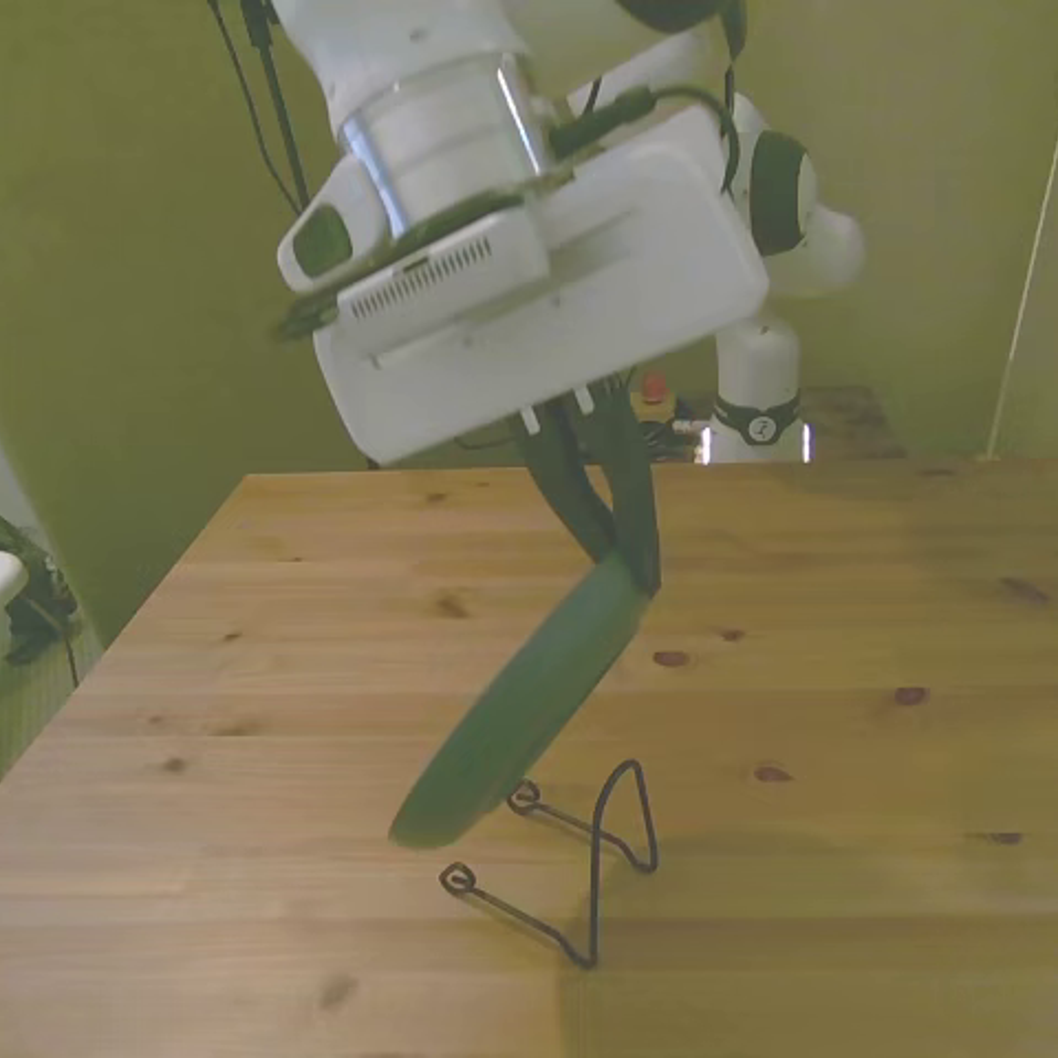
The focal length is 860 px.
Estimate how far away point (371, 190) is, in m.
0.33
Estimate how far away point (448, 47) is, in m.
0.31
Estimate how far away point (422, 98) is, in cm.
31.0
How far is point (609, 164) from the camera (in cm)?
32.1
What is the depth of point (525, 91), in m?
0.33
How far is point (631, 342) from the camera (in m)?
0.34
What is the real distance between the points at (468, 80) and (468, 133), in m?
0.02
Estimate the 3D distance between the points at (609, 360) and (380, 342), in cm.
10.9
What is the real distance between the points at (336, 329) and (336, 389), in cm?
2.8
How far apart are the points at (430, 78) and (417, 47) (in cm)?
1.2
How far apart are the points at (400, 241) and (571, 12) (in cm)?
13.1
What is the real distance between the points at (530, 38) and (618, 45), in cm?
3.9
